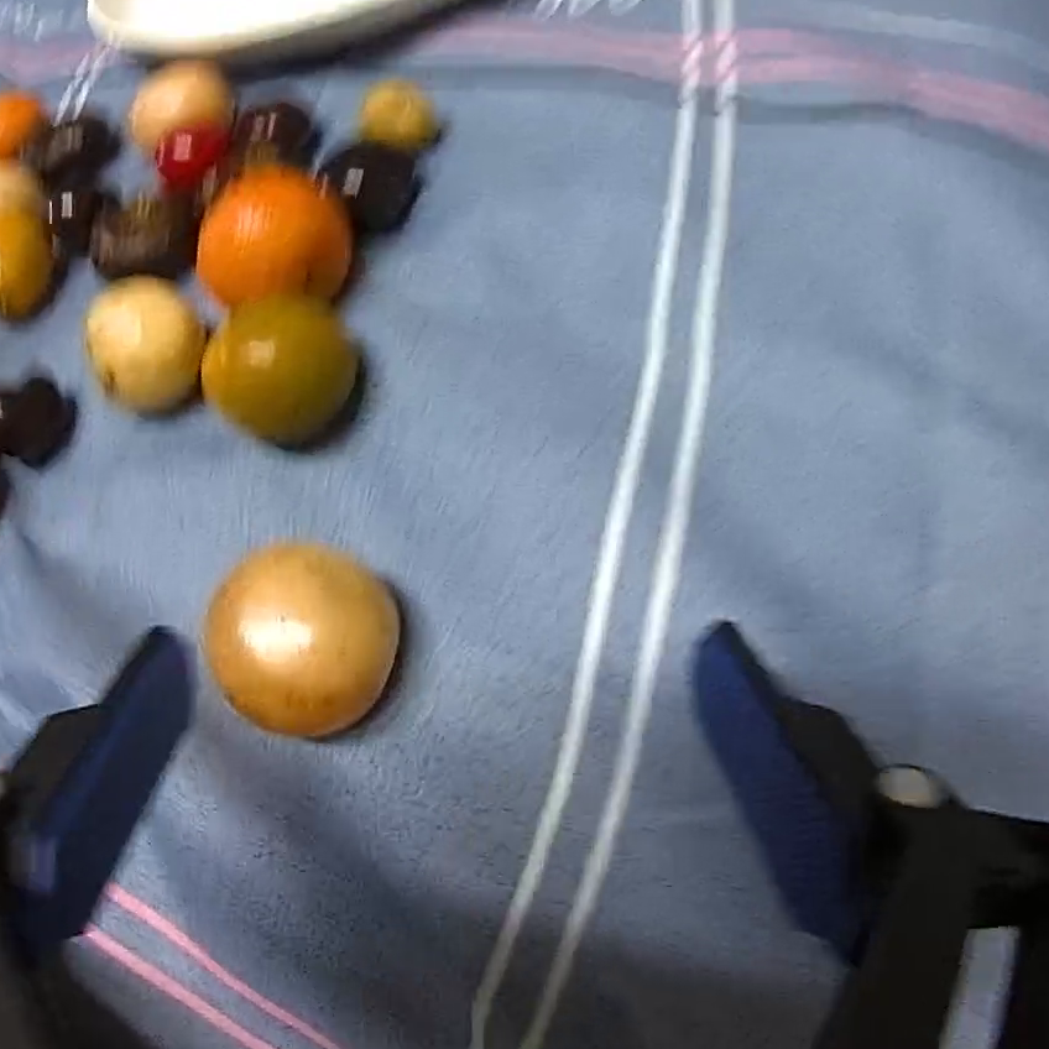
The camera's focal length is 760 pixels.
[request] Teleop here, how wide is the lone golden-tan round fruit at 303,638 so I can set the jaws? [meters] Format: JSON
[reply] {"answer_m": 0.046}
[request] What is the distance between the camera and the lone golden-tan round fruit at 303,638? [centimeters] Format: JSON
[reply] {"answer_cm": 16.0}
